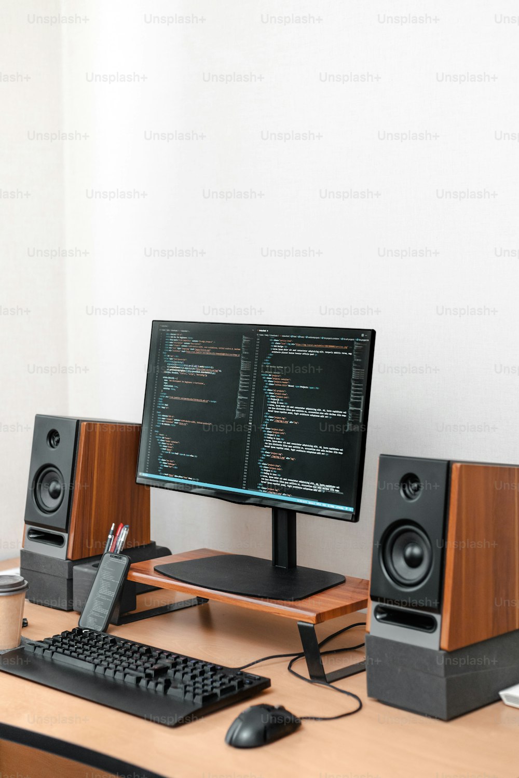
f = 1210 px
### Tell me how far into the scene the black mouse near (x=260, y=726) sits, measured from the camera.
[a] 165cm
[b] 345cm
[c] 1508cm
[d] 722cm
[a] 165cm

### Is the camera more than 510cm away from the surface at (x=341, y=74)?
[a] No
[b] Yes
[a] No

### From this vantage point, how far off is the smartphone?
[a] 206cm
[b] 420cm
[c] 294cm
[a] 206cm

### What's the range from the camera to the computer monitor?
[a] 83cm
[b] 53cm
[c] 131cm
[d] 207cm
[d] 207cm

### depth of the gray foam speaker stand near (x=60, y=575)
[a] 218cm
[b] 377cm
[a] 218cm

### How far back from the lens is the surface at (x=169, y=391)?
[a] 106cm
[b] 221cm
[b] 221cm

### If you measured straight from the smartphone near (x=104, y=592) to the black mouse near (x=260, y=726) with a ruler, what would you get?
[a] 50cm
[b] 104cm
[a] 50cm

